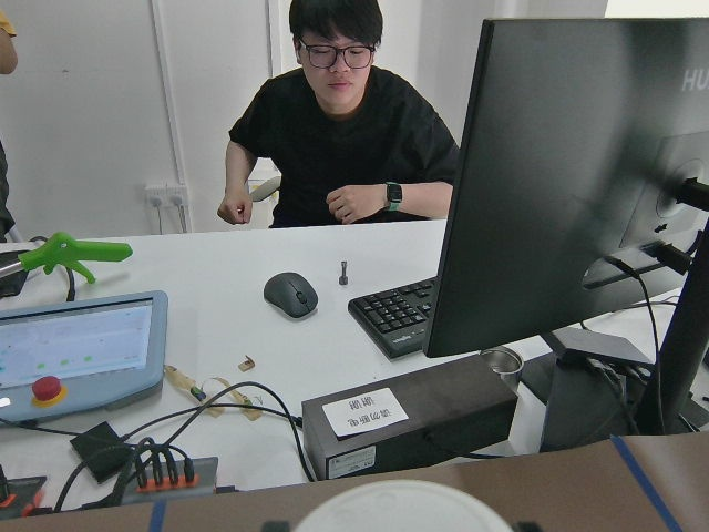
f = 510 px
depth reading for the spot at column 653, row 58: 41.7 cm.
the spot at column 161, row 480 observed depth: 50.2 cm.
depth to the spot at column 448, row 375: 59.7 cm.
camera range to the spot at column 320, row 515: 17.6 cm.
nearer item, the spot at column 393, row 164 vs the spot at column 453, row 394: The spot at column 453, row 394.
camera depth of the spot at column 492, row 244: 45.3 cm.
